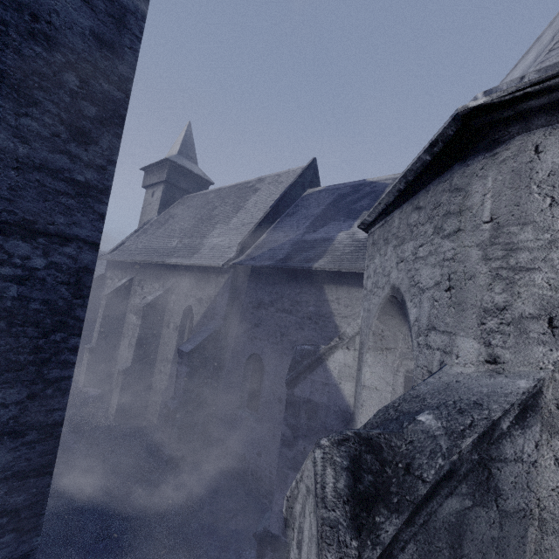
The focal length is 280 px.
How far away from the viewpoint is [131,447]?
972 cm

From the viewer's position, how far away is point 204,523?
294 inches

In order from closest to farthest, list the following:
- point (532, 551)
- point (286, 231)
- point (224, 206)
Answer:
point (532, 551), point (286, 231), point (224, 206)

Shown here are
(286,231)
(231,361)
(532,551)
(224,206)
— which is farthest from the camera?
(224,206)

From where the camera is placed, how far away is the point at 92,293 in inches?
741

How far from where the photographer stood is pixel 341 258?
8.19 metres

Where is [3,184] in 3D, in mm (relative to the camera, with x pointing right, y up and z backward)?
(-3058, 1052, -3102)

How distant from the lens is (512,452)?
5.01ft

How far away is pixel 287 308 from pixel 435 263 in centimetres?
687

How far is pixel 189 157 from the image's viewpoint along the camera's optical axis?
926 inches

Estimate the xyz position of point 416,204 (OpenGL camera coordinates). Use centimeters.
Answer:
(147, 80, -300)

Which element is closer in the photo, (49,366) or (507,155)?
(507,155)

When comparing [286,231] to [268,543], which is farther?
[286,231]

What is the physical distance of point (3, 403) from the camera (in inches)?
127

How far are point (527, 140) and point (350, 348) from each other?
3231 millimetres

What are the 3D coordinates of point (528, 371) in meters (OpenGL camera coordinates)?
(1.51, -0.56, -1.69)

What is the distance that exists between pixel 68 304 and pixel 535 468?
4.72 meters

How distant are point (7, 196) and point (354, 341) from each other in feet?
15.6

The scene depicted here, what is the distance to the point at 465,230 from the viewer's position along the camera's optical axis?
2184 millimetres

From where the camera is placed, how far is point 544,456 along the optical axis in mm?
1591

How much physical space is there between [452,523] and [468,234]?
6.05 feet

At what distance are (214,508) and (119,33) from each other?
10.8 metres
